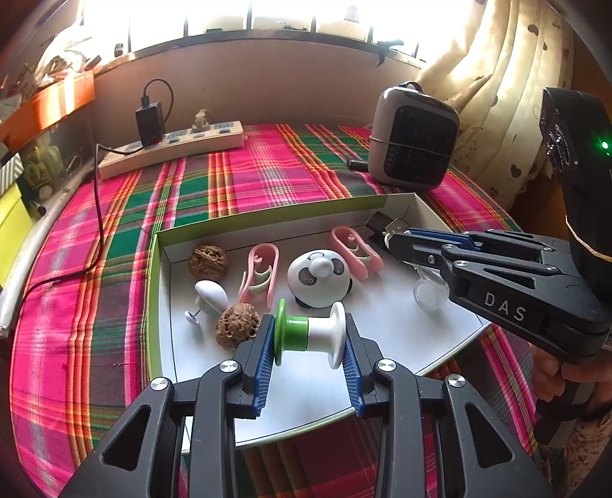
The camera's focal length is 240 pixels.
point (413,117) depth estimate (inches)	8.5
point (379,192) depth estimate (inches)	10.8
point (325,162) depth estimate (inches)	12.5
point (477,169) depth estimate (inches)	22.1
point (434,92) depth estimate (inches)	16.3
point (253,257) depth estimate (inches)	6.4
